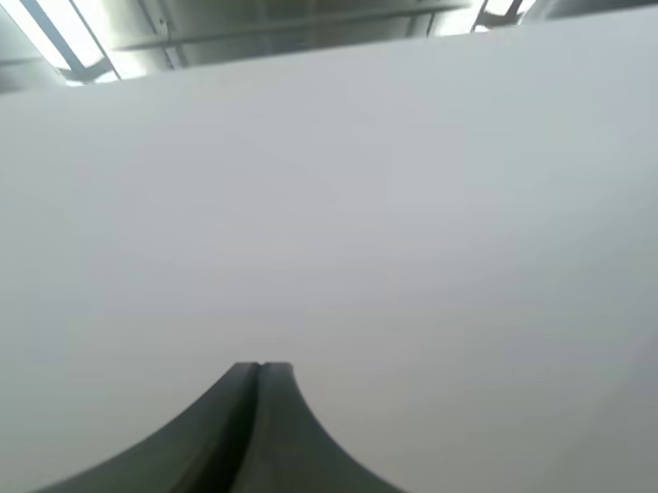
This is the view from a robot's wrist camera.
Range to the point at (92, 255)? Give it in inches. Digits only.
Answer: 20.9
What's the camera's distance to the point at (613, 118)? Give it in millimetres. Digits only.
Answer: 593
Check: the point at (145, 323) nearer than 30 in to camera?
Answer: Yes
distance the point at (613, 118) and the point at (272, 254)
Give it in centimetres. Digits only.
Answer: 44.0
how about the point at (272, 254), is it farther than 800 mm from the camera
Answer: No
